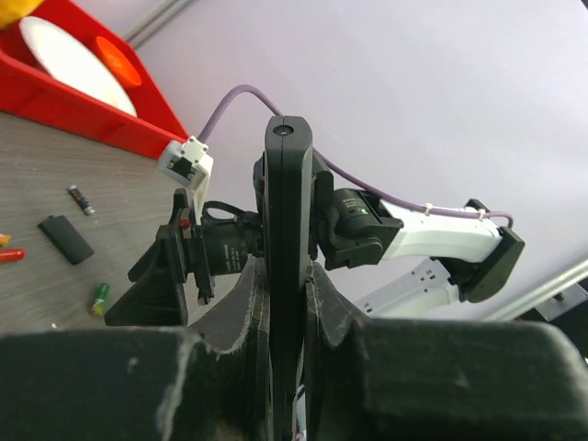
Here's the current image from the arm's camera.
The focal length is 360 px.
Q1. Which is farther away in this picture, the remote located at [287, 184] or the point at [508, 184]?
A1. the point at [508, 184]

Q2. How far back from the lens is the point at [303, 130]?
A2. 9.8 centimeters

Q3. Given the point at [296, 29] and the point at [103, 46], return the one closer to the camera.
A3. the point at [103, 46]

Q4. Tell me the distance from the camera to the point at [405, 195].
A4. 81.6 centimeters

